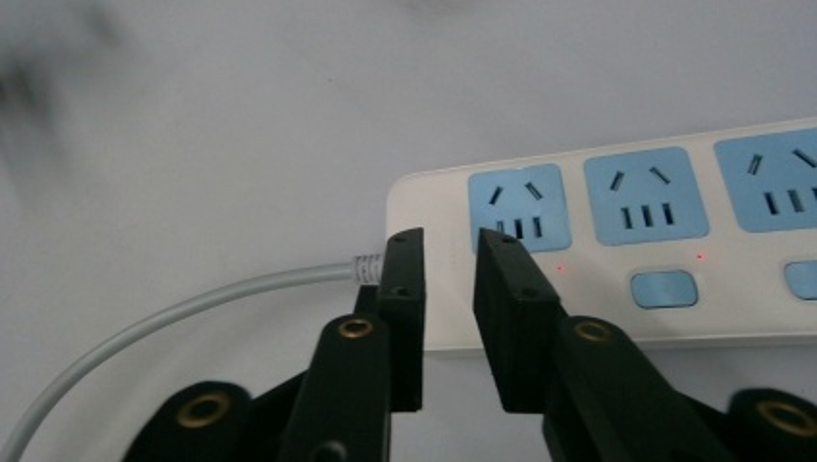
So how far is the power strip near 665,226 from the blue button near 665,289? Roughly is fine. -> 0.02 meters.
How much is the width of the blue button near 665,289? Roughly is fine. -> 0.01 meters.
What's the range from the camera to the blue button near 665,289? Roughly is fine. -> 0.13 meters.
